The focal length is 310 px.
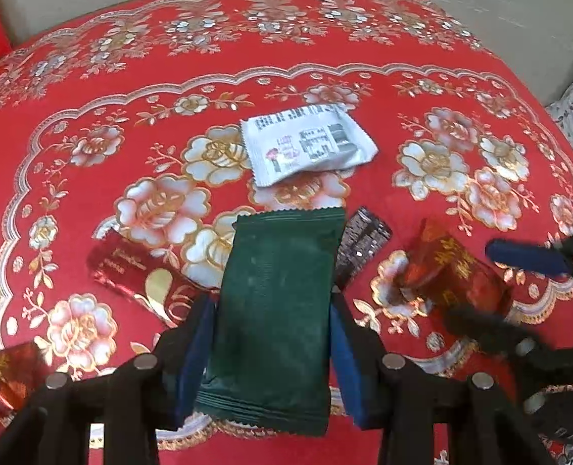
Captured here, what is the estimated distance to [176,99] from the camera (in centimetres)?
23.3

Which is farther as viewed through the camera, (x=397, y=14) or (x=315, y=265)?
(x=397, y=14)

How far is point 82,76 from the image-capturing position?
25.3 centimetres

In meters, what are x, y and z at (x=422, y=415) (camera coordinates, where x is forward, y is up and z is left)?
(0.059, -0.043, -0.033)

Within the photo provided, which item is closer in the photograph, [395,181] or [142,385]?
[142,385]

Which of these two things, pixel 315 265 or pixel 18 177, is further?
pixel 18 177

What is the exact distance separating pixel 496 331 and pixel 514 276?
91 millimetres

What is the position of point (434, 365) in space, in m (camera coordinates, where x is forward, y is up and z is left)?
(0.149, -0.075, -0.084)

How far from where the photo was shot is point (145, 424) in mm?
55

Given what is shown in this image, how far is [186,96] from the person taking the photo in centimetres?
23.6

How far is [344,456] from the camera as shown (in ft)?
0.41

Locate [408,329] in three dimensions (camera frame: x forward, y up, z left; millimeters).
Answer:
(158, -55, -68)

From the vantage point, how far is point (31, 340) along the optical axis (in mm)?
133

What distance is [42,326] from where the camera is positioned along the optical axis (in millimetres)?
139

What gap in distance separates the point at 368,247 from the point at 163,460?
16.2cm

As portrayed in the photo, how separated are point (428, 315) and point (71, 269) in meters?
0.22

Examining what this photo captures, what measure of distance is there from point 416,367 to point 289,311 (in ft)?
0.17

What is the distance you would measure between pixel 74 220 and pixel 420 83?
330mm

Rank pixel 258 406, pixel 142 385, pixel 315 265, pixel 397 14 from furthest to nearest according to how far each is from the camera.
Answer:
pixel 397 14 > pixel 315 265 > pixel 258 406 > pixel 142 385

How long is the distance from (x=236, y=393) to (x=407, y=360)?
61mm

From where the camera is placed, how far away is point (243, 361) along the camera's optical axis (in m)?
0.11

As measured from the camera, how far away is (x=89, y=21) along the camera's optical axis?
0.33 meters

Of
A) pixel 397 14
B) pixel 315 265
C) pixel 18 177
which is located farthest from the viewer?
pixel 397 14
